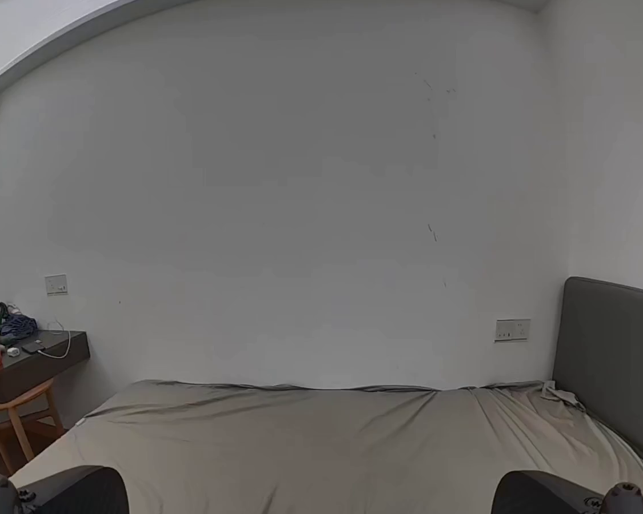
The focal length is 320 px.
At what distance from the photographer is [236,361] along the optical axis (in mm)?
1280

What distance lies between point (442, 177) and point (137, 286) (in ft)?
4.45

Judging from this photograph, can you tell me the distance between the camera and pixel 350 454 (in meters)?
0.81

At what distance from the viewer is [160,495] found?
1.928ft

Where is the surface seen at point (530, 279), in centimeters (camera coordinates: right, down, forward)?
(89.7, 6.3, 121.6)

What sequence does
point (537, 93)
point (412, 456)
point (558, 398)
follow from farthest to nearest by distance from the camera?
1. point (537, 93)
2. point (558, 398)
3. point (412, 456)

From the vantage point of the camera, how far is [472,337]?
123.6 centimetres

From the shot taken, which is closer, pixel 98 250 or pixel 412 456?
pixel 412 456

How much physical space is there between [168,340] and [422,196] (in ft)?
4.00

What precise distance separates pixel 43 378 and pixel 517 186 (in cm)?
214.5

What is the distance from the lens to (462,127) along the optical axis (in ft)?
3.96

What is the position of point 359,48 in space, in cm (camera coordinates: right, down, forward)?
(16.1, -88.7, 120.8)

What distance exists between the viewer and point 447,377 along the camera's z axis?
4.091ft

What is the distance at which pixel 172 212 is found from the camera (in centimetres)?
126.5

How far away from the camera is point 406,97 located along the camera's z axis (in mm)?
1211

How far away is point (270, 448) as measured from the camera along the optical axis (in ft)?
2.76

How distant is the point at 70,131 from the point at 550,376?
2644 millimetres

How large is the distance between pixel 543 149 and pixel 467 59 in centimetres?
50.9

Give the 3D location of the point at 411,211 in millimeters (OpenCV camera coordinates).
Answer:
(346, -184, 1229)

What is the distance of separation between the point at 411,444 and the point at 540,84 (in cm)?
161.6

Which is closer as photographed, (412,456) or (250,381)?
(412,456)

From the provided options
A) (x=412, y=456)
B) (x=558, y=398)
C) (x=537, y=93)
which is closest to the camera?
(x=412, y=456)

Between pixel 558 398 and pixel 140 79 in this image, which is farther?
pixel 140 79
